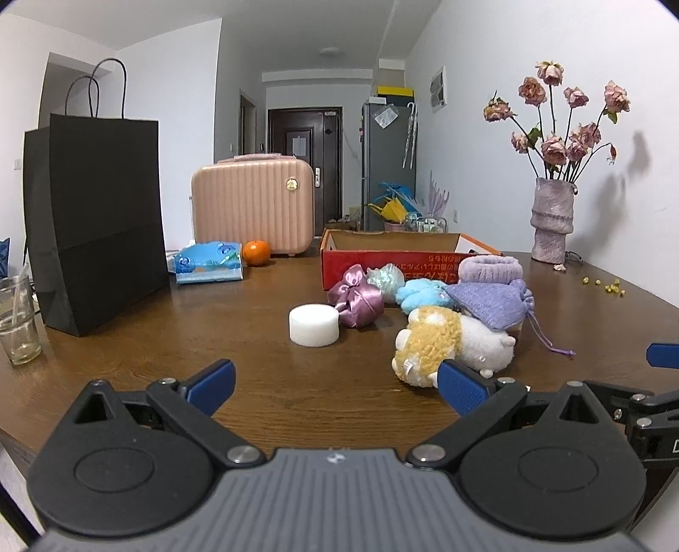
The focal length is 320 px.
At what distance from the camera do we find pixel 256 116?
386.8 centimetres

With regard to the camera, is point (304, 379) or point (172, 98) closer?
point (304, 379)

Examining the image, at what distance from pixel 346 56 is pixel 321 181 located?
6.560 ft

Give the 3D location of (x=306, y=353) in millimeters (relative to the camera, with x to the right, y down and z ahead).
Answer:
(-34, 77, 343)

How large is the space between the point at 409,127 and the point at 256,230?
281.6 centimetres

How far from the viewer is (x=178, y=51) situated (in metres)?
2.202

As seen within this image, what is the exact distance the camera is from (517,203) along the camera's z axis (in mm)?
1253

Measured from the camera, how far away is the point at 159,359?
31.6cm

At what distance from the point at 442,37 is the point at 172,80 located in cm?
248.0

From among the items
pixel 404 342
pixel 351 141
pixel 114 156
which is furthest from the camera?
pixel 351 141

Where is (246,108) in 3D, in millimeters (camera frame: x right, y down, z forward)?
(-1195, -2305, 3592)

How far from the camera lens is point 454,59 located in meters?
1.710

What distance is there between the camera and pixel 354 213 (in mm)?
4780

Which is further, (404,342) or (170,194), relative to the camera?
(170,194)

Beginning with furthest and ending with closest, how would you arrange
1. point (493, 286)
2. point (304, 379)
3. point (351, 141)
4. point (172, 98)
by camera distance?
point (351, 141) > point (172, 98) > point (493, 286) > point (304, 379)

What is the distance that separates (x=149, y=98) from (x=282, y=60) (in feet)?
6.657

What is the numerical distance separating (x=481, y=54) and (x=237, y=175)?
1.609 meters

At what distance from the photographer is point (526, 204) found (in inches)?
46.63

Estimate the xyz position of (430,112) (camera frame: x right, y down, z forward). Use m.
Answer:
(0.816, -1.506, 2.408)

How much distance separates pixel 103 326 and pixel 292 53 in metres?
4.216

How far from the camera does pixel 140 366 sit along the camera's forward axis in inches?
11.70

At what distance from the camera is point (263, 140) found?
4.332 metres

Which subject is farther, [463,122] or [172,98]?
[172,98]
